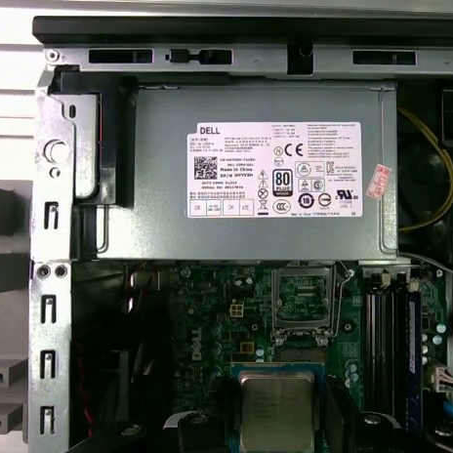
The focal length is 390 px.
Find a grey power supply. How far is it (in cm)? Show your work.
Position in the image: (256, 171)
Edges: (135, 171), (395, 171)
Apparent span = 395 − 135 = 260 px
Actual span ≈ 11.6 cm
Distance = focal length × actual span ÷ apparent span = 390 × 11.6 ÷ 260 = 17.4 cm
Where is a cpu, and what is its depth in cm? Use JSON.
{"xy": [277, 411], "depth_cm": 15.1}
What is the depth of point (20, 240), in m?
0.320
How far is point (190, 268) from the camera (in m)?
0.313
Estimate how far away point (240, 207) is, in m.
0.171
